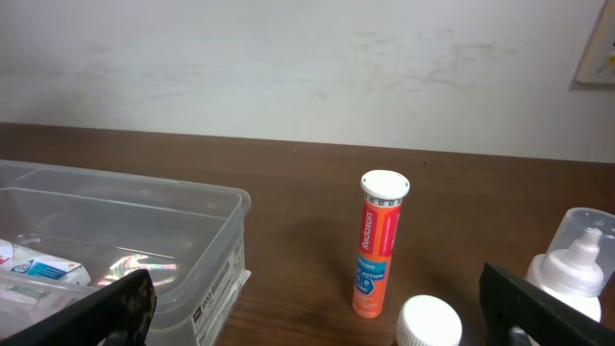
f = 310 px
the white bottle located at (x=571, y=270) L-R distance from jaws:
16 centimeters to the right
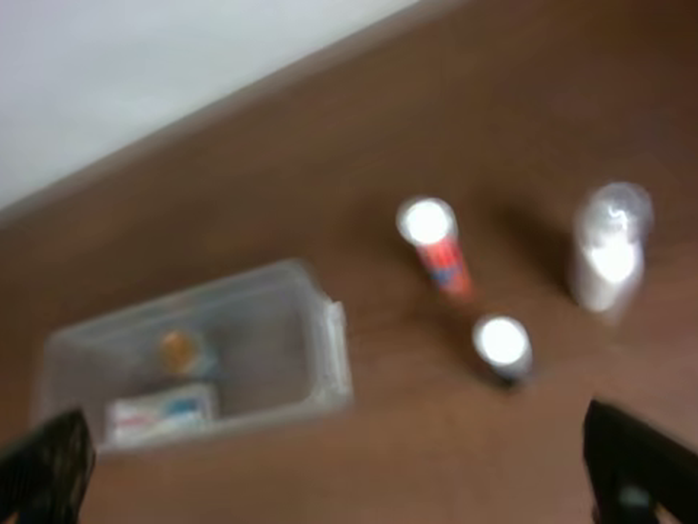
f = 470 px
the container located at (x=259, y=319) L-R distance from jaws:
7 centimeters to the left
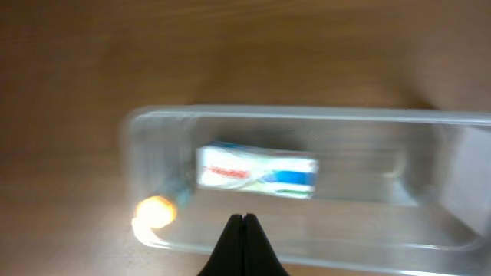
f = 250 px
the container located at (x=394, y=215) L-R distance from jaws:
18 centimeters to the right
